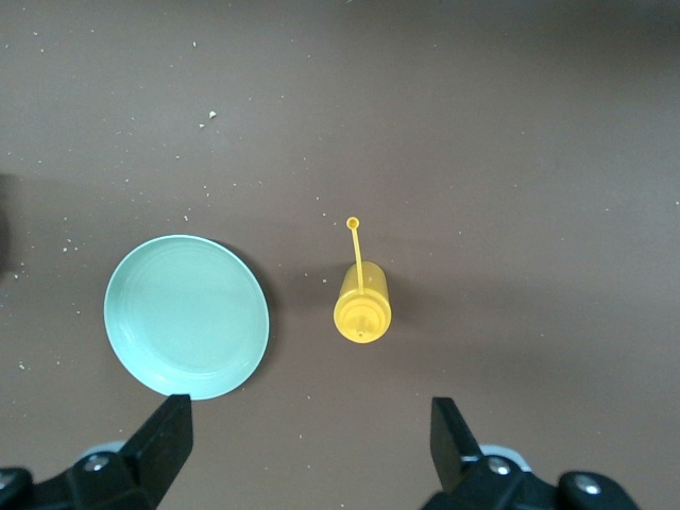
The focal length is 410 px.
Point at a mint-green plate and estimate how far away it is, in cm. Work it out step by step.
Pixel: (187, 316)
Opposite edges: (104, 317), (268, 317)
Size in the image = 268 - 104 = 164 px
Actual size ≈ 19.7 cm
Distance = focal length × actual size / size in the image = 410 × 19.7 / 164 = 49.2 cm
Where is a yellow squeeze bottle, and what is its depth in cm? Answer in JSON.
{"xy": [362, 313], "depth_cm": 33.3}
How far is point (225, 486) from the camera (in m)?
0.534
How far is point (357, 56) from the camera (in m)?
0.445
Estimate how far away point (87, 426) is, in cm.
53.6
